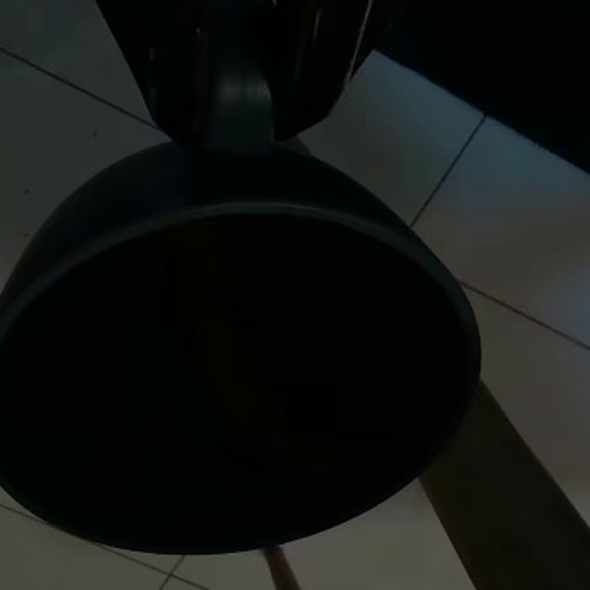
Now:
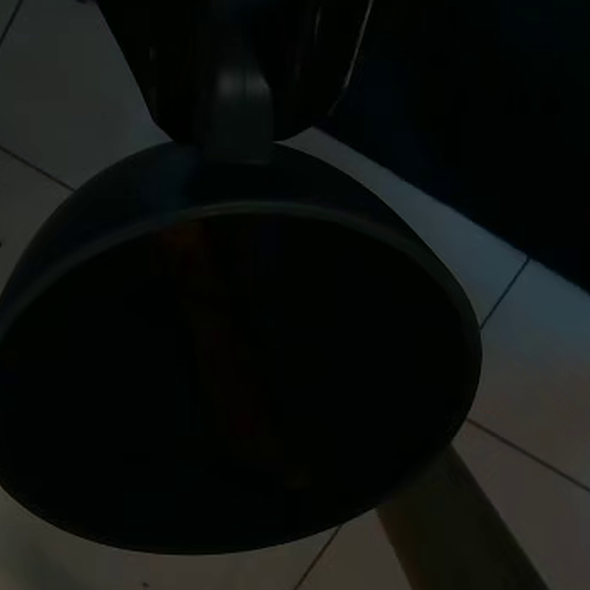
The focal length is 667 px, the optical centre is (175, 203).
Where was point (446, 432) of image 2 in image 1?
on the gripper
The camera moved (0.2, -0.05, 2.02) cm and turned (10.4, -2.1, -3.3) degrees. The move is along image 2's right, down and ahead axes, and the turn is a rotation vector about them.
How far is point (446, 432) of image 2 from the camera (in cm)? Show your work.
Same point in image 1: it moves with the camera, so can't triangulate
Estimated depth ≈ 10.4 cm
